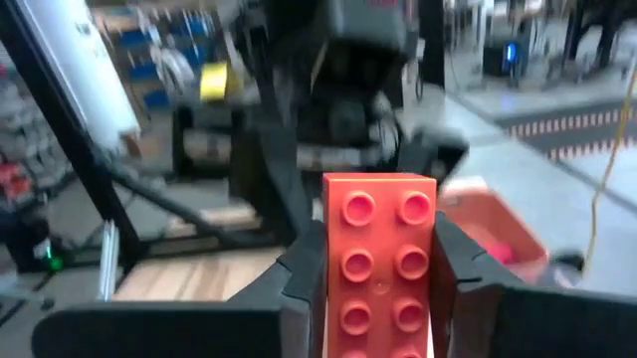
How far back from the lens is point (338,113)?
(1) 30.7 centimeters (2) 47.8 centimeters (3) 19.7 centimeters (4) 74.6 centimeters
3
How far back from the lens is point (194,218)?
(1) 245.6 centimeters (2) 32.5 centimeters (3) 125.2 centimeters (4) 63.8 centimeters
4
How far back from the lens is point (453,22)?
(1) 299.6 centimeters (2) 711.8 centimeters (3) 194.4 centimeters (4) 461.8 centimeters
4
